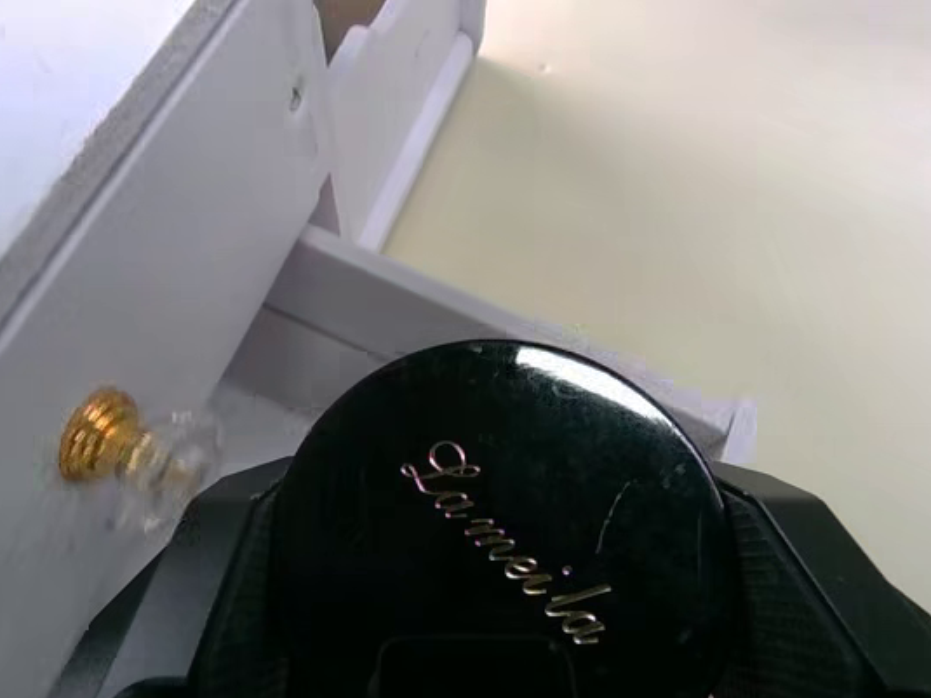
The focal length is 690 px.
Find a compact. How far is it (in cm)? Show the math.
Location: (505, 571)
Opposite edges: (274, 579), (734, 567)
Apparent size = sqrt((734 - 274)^2 + (579 - 567)^2) = 460 px
Actual size ≈ 4.8 cm
Depth = focal length * actual size / apparent size = 690 * 4.8 / 460 = 7.2 cm
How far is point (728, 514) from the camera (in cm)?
7.4
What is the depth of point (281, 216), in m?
0.128
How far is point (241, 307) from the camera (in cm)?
12.4
